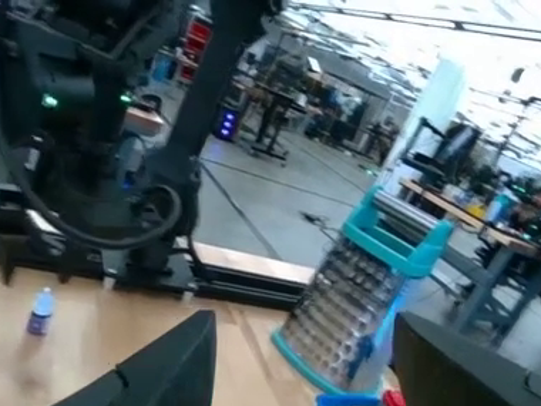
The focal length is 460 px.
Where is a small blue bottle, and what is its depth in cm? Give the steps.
Position in the image: (43, 308)
Edge pixels: (35, 334), (48, 288)
Span in pixels = √((48 − 35)² + (334 − 288)²) = 48 px
Physical span ≈ 4.7 cm
Distance = focal length × physical span ÷ span in pixels = 460 × 4.7 ÷ 48 = 45.0 cm
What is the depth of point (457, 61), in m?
4.763
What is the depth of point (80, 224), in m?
0.357
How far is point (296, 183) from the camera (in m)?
5.173
